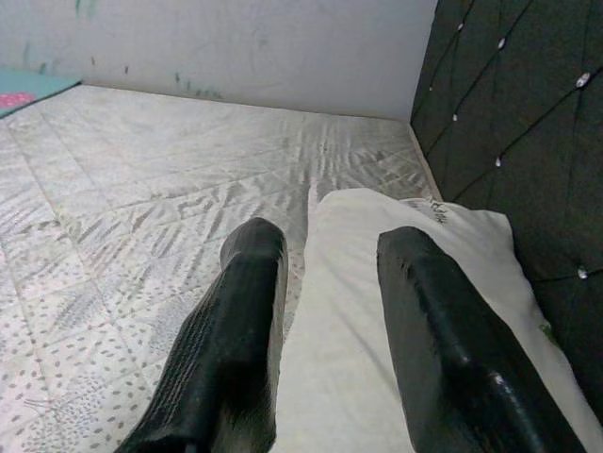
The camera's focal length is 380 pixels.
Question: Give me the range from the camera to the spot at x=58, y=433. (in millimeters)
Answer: Around 427 mm.

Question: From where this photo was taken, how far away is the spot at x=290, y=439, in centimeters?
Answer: I'd say 34.0 cm.

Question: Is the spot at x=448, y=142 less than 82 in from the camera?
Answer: yes

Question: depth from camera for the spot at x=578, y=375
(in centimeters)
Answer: That's 43.5 cm.

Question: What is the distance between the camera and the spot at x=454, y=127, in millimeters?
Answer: Maybe 892 mm.

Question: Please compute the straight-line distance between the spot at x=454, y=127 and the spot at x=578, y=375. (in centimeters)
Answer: The distance is about 60.2 cm.

